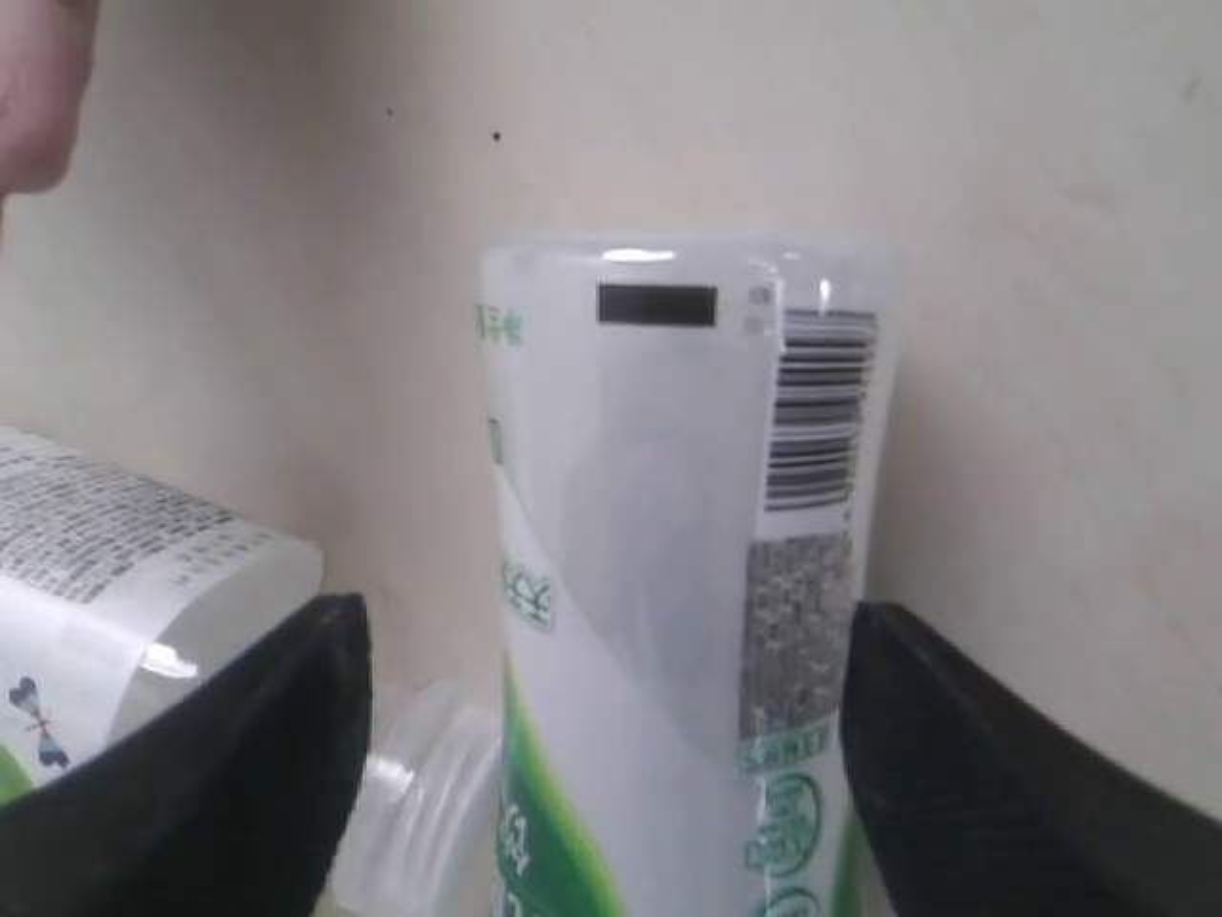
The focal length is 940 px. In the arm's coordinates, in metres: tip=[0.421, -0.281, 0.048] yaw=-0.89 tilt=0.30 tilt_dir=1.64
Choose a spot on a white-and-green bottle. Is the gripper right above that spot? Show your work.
White-and-green bottle: at (678, 575)
Where the gripper would land: (628, 651)
Gap right in the picture ~ 0.007 m
Gap up in the picture ~ 0.011 m
Picture right, in the arm's axes = (cos(yaw), sin(yaw)) = (cos(-0.89), sin(-0.89)) = (0.629, -0.777)
Picture up, in the arm's axes = (-sin(yaw), cos(yaw)) = (0.777, 0.629)
Move = gap right * picture right + gap up * picture up = 0.007 * (0.629, -0.777) + 0.011 * (0.777, 0.629) = (0.013, 0.001) m
Goal = tip + move = (0.421, -0.281) + (0.013, 0.001) = (0.434, -0.280) m
Distance to move = sqrt(0.013**2 + 0.001**2) = 0.013 m
Lined up (within 0.02 m)? 0.013 < 0.02, so yes
